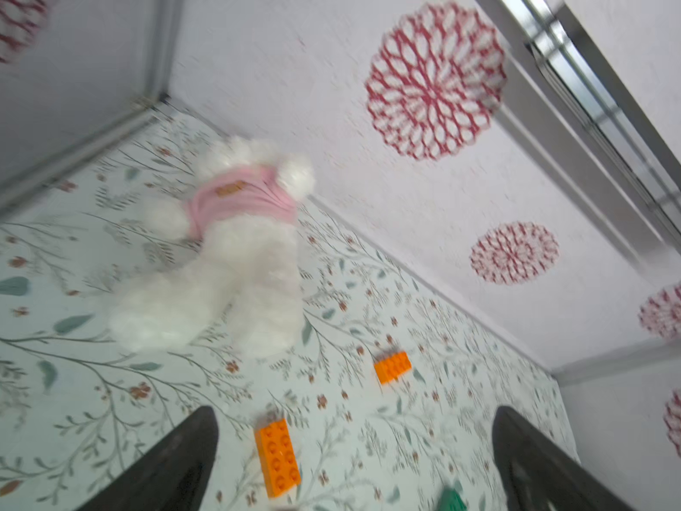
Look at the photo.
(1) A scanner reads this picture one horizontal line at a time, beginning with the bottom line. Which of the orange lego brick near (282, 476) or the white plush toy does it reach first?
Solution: the orange lego brick
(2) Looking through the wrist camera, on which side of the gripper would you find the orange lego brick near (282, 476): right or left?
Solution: left
